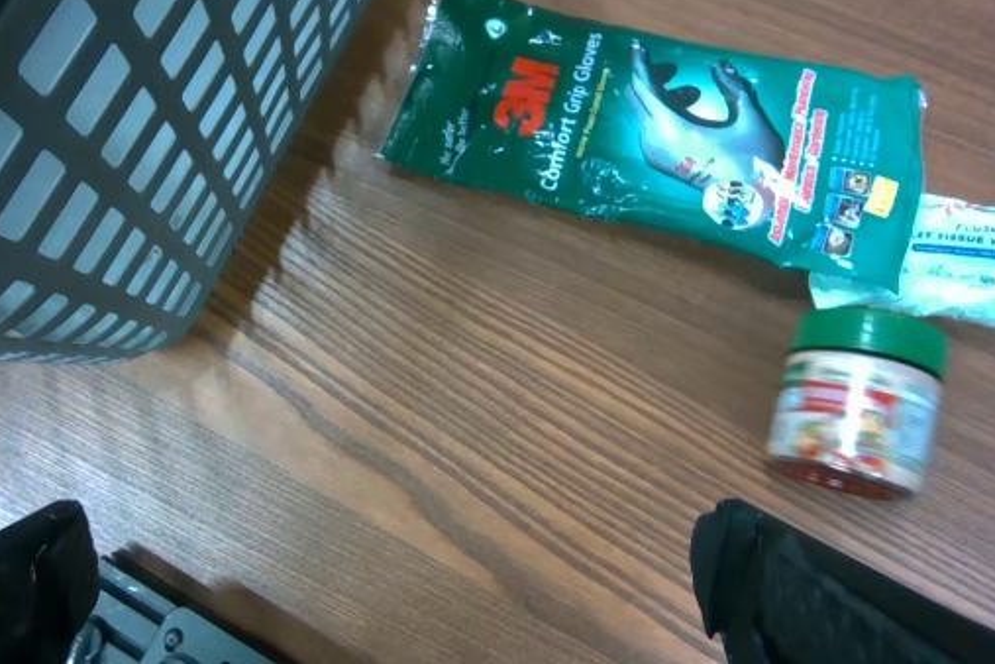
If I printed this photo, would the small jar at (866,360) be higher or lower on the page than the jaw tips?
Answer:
In the photo, the small jar at (866,360) appears higher than the jaw tips.
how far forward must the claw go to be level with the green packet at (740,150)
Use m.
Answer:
0.301 meters or so.
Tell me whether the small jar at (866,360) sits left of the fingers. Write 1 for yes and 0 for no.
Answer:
0
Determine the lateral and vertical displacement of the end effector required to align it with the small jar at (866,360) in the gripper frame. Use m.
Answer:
To line the gripper up with the small jar at (866,360) in its own frame, it should move 0.225 meters right and 0.083 meters down.
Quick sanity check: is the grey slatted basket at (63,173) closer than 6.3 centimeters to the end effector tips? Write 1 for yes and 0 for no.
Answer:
0
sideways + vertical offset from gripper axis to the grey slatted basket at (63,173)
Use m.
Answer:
Move the gripper 0.099 meters left and 0.027 meters up.
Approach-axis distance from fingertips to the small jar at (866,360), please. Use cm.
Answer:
19.4 centimeters.
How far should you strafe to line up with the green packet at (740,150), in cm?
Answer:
19.6 centimeters right or so.
